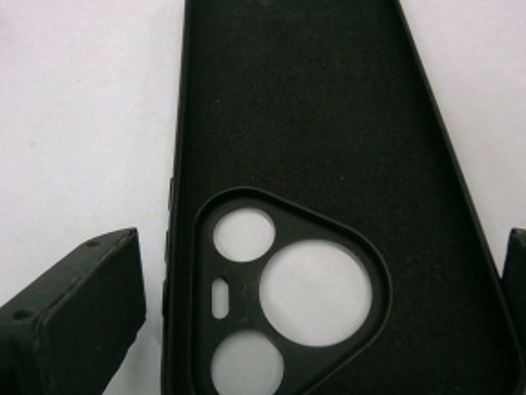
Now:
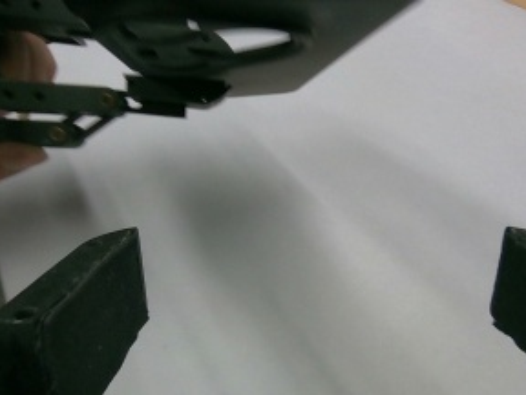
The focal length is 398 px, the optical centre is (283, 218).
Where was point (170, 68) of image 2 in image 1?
moved
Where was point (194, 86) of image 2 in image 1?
moved
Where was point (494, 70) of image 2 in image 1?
out of view
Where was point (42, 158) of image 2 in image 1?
moved
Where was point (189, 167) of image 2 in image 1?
out of view
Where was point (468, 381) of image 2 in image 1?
[482, 119]
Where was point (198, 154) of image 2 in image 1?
out of view
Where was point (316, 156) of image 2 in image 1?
out of view
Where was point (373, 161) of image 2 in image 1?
out of view
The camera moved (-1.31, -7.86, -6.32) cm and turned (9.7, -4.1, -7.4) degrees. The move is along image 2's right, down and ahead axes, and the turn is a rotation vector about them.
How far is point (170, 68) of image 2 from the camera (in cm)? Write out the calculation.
Same point in image 1: it moved, so can't triangulate
Depth: about 16.3 cm
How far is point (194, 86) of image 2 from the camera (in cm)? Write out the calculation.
Same point in image 1: it moved, so can't triangulate
Depth: about 17.0 cm
